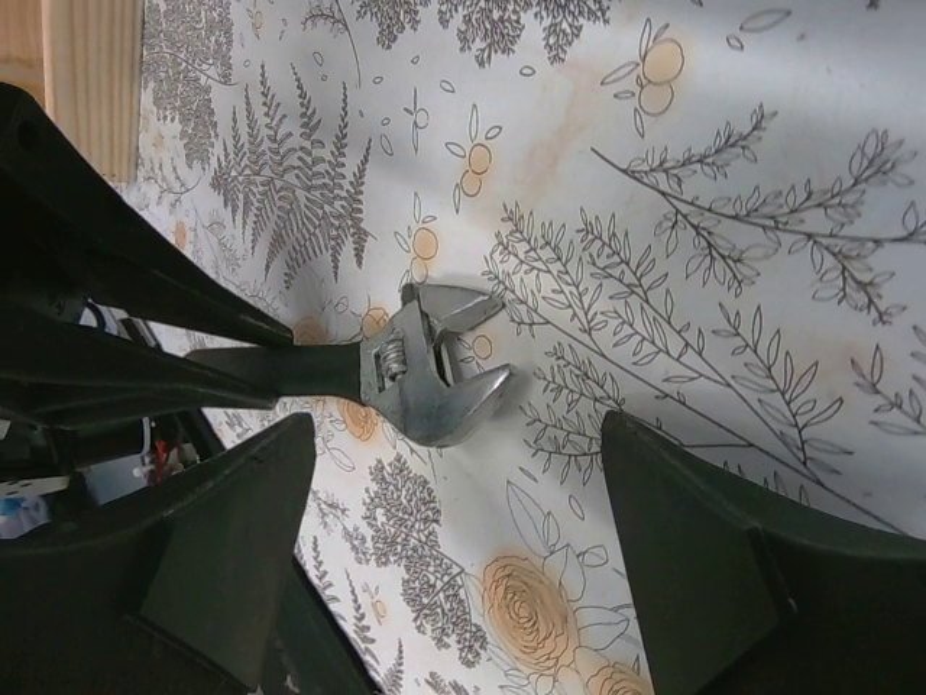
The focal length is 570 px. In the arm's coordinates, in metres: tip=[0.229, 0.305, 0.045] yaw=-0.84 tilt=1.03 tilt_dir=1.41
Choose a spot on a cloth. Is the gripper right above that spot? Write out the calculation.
Cloth: at (680, 184)
Going straight down, the gripper lands at: (536, 407)
Offset right in the image ~ 0.043 m
Offset up in the image ~ 0.060 m
Image right, in the arm's axes = (cos(yaw), sin(yaw)) = (cos(-0.84), sin(-0.84)) = (0.667, -0.745)
Image up, in the arm's axes = (-sin(yaw), cos(yaw)) = (0.745, 0.667)
Move = offset right * image right + offset up * image up = 0.043 * (0.667, -0.745) + 0.060 * (0.745, 0.667) = (0.073, 0.008) m
Goal = tip + move = (0.229, 0.305) + (0.073, 0.008) = (0.302, 0.313) m
Distance to move = sqrt(0.073**2 + 0.008**2) = 0.073 m
Lined up (within 0.02 m)? 0.073 >= 0.02, so no
